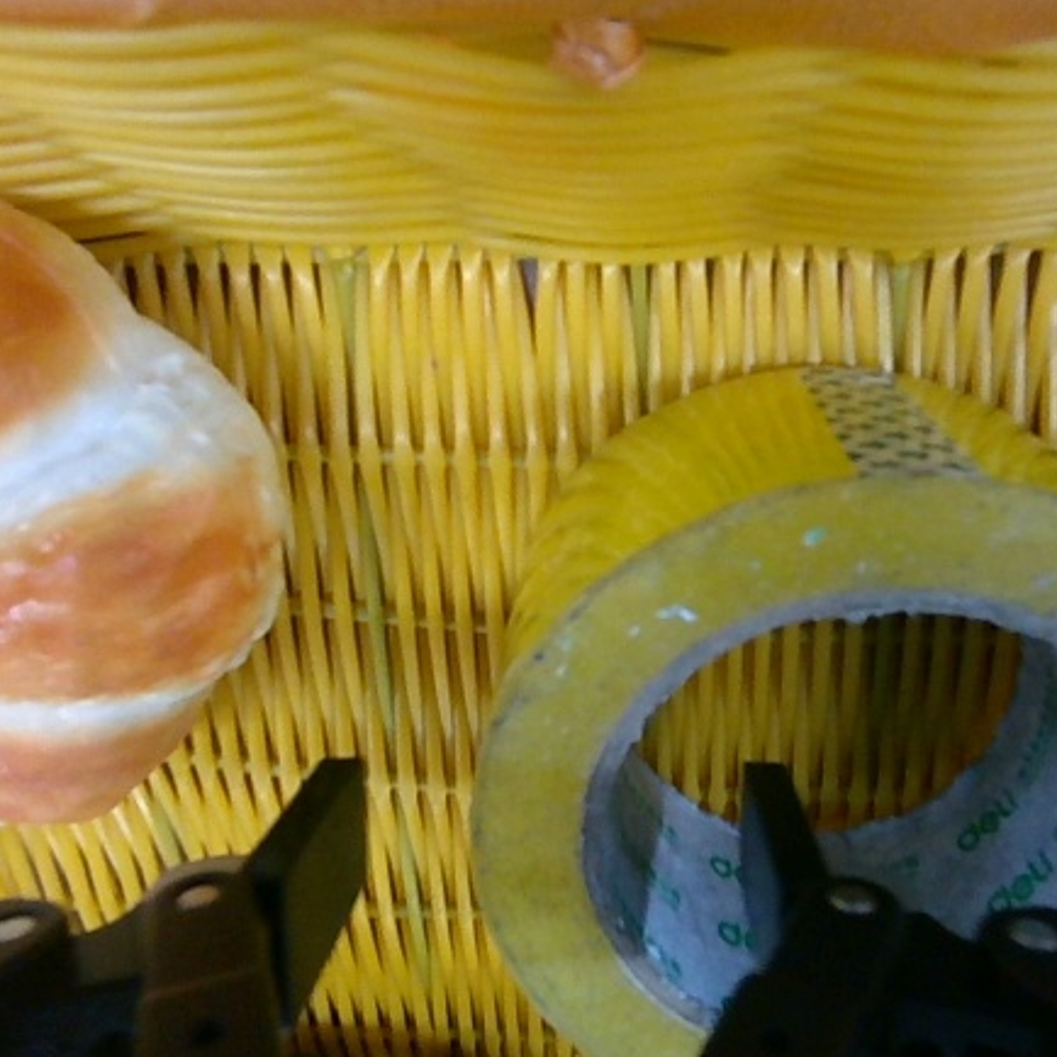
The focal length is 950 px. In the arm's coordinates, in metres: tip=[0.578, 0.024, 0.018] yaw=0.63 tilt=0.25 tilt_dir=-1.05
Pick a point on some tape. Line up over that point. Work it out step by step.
Tape: pixel (895, 692)
Spot straight below the gripper: (550, 839)
Gap right in the image ≈ 0.064 m
Gap up in the image ≈ 0.016 m
Image right, in the arm's axes = (cos(yaw), sin(yaw)) = (cos(0.63), sin(0.63)) = (0.808, 0.589)
Image up, in the arm's axes = (-sin(yaw), cos(yaw)) = (-0.589, 0.808)
Move = gap right × image right + gap up × image up = 0.064 × (0.808, 0.589) + 0.016 × (-0.589, 0.808) = (0.042, 0.051) m
New position = tip + move = (0.578, 0.024) + (0.042, 0.051) = (0.620, 0.075) m
Length of the move = √(0.042² + 0.051²) = 0.066 m
Already lined up (within 0.02 m)? 0.066 ≥ 0.02, so no
